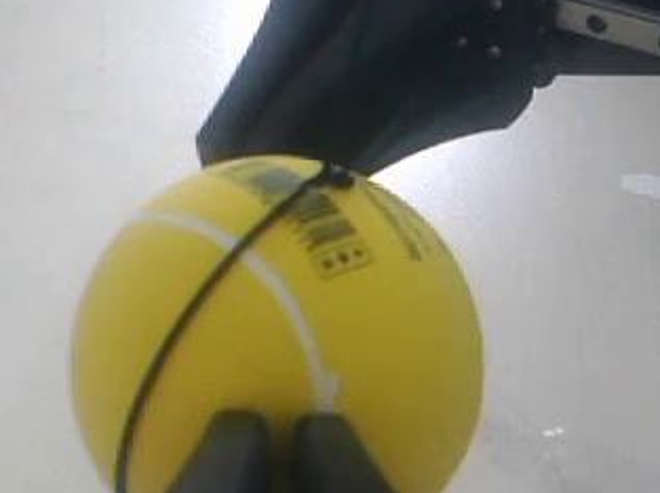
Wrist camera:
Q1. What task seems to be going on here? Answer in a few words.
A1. Picking up a ball

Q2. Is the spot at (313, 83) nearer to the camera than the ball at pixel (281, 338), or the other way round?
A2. The ball at pixel (281, 338).

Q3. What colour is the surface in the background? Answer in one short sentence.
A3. The background surface is a pale greyish white.

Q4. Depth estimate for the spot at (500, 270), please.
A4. 437 millimetres.

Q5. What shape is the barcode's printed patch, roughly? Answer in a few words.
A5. Roughly rectangular

